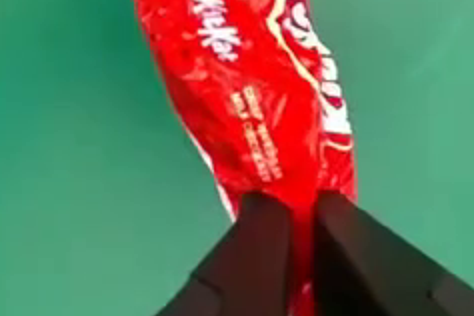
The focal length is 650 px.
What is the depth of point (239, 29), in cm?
10.4
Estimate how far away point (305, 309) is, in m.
0.099
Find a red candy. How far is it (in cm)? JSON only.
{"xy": [251, 61], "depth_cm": 10.3}
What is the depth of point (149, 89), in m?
0.137
